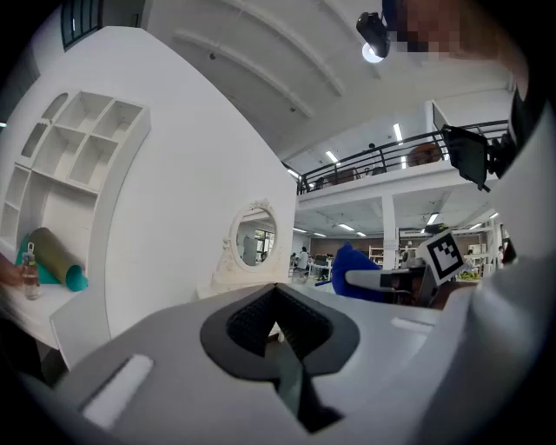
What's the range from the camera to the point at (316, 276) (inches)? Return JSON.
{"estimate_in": 232.6}
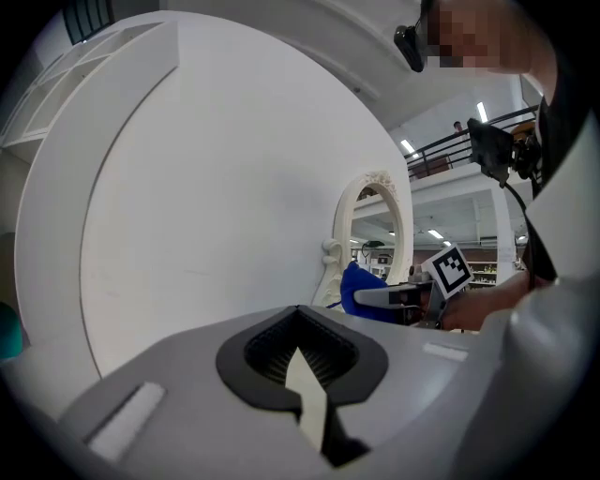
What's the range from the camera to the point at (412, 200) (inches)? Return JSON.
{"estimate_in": 94.4}
